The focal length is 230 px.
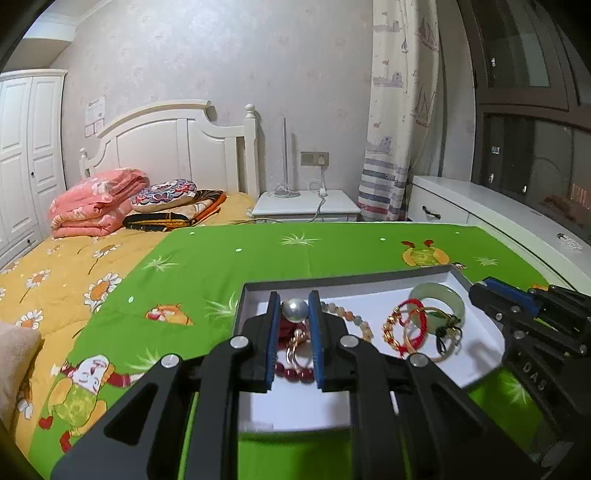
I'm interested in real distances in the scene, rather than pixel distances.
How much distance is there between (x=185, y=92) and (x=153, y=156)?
1.561ft

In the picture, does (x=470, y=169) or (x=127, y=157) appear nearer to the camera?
(x=470, y=169)

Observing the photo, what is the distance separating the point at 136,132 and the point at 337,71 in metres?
1.36

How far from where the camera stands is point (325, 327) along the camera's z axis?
8.5 cm

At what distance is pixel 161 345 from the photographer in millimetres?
198

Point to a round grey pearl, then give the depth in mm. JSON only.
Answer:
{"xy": [294, 308], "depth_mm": 117}

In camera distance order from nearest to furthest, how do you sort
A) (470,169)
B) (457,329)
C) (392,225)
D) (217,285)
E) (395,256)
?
1. (457,329)
2. (217,285)
3. (395,256)
4. (392,225)
5. (470,169)

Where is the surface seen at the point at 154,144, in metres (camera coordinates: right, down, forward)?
(-0.918, -0.645, 1.193)

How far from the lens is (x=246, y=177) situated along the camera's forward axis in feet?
4.36

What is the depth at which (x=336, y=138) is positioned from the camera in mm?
1264

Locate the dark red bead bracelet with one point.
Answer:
(296,373)

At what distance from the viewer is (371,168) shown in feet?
3.51

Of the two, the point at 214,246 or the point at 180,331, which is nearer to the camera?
the point at 180,331

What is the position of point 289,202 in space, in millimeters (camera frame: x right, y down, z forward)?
(-27, -212, 1184)

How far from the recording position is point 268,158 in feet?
4.30

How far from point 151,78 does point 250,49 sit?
2.338ft

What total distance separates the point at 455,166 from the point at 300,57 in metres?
1.06

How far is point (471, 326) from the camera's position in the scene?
0.20m

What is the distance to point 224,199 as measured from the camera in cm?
122.0
